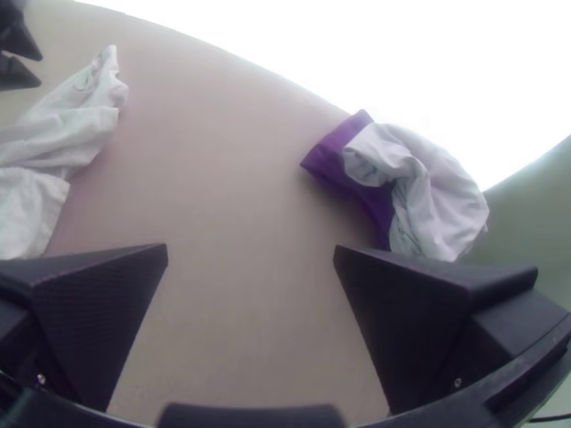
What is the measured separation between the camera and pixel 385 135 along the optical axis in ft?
1.278

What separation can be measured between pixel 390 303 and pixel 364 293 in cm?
1.6

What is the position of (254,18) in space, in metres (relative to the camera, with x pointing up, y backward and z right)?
(0.487, -0.552, -0.064)

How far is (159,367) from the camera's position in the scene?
261 mm

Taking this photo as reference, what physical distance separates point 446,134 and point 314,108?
43.0cm

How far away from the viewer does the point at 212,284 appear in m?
0.317

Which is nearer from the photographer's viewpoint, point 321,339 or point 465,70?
point 321,339

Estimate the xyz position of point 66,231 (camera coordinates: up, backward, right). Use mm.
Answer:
(-31, -264, -275)

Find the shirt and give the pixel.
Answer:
(3, 205)

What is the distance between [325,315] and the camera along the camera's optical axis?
35.5 centimetres

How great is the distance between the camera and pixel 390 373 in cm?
7.2

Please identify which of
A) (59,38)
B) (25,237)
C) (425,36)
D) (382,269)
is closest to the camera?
(382,269)

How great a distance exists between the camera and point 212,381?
278 millimetres

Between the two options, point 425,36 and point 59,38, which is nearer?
point 59,38

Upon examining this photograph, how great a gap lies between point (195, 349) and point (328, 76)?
2.213ft

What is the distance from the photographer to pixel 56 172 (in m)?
0.277

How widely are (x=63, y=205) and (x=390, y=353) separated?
1.251ft

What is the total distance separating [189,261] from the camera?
1.037 feet
